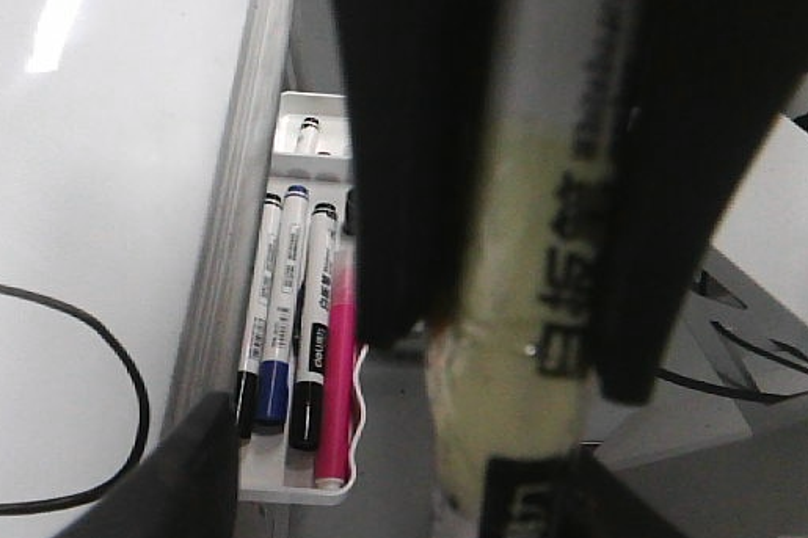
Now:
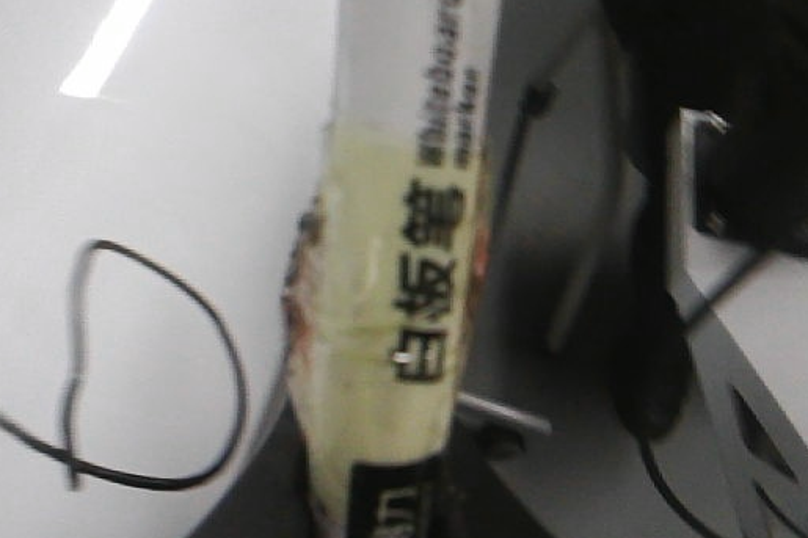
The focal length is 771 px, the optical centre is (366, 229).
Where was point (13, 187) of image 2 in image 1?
out of view
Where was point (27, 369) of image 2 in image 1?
out of view
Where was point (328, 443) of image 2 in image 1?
moved
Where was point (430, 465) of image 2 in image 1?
on the gripper
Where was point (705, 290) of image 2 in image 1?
hidden
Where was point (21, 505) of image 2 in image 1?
out of view
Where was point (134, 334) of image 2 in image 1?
[1, 363]
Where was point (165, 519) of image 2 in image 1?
hidden
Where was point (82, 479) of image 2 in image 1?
out of view
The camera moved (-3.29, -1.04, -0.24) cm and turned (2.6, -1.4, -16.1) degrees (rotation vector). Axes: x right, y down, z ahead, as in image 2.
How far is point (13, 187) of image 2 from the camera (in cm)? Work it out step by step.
Same point in image 1: out of view, so can't triangulate
Depth ≈ 17.8 cm
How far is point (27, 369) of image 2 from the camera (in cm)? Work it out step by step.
Same point in image 1: out of view, so can't triangulate
Depth ≈ 17.2 cm
